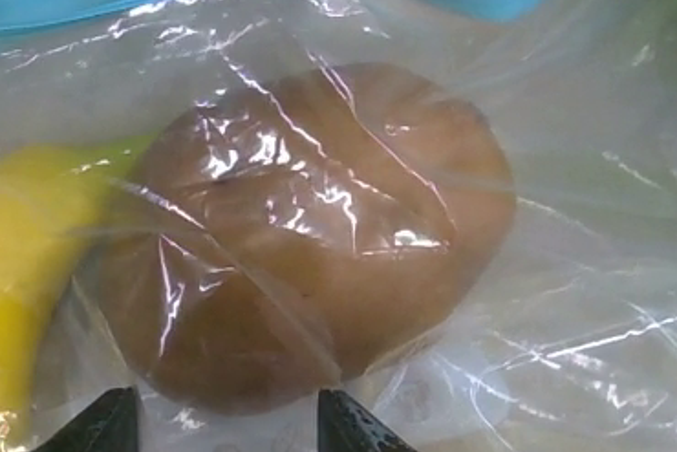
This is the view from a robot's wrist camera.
1. Assuming the camera doesn't move, which way should the banana be pushed sideways so it sits in the horizontal centre of the image?
Right
2. To reach the banana, which way would the kiwi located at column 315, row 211 need to slide across the image, right or left?
Left
3. Is the kiwi too wide to fit between gripper fingers that open to 4.4 cm? Answer yes or no.
Yes
